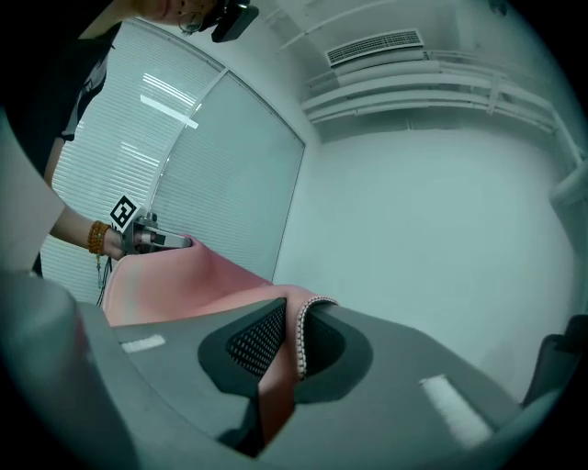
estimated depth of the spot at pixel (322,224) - 1.30 m
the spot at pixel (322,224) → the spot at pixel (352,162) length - 0.72 m
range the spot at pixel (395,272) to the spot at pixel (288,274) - 0.94 m
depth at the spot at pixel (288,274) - 1.33 m
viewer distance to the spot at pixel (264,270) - 1.17 m
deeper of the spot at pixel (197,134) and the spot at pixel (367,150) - The spot at pixel (367,150)
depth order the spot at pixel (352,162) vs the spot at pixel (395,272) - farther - The spot at pixel (352,162)
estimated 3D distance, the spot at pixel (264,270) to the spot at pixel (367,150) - 1.54 m
